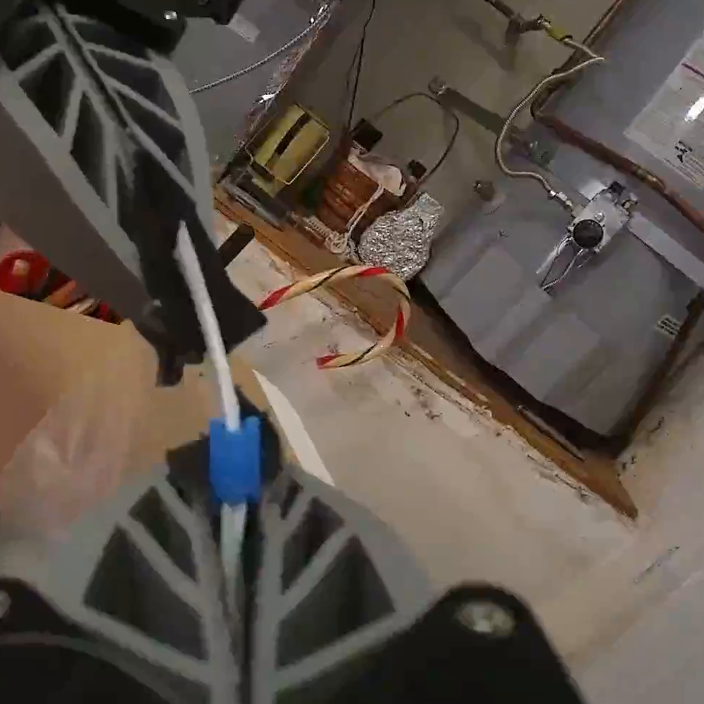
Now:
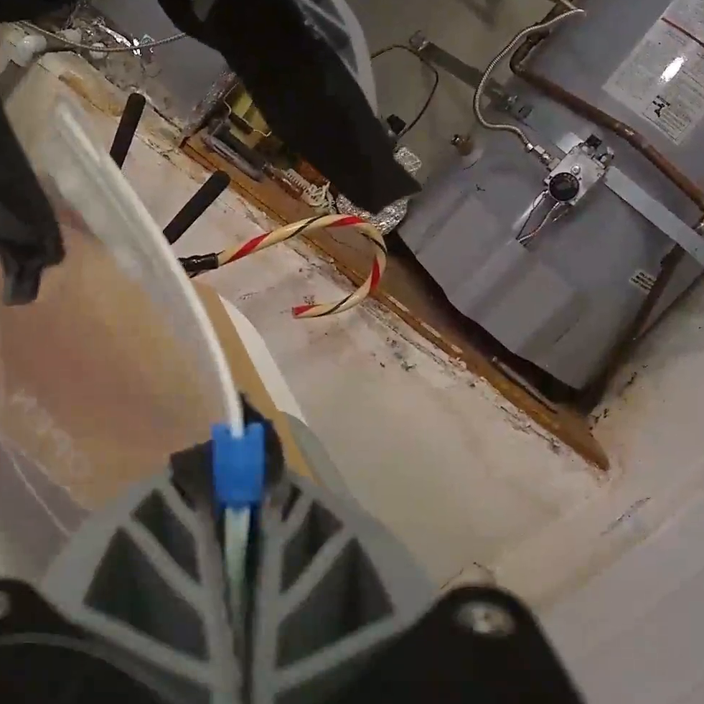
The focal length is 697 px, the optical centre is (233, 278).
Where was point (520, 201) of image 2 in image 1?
[543, 247]
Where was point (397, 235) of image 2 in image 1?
[420, 282]
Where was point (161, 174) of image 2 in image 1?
hidden
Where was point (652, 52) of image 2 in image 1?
[673, 97]
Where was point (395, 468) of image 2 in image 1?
[421, 518]
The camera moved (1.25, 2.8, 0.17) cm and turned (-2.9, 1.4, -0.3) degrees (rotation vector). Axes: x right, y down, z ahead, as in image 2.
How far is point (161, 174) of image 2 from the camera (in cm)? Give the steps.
Match in image 1: hidden, so can't triangulate
Depth by eye ≈ 129.0 cm
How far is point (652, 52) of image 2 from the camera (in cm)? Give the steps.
Match in image 1: (673, 97)
Lens distortion: too large to triangulate
Depth by eye ≈ 128.9 cm
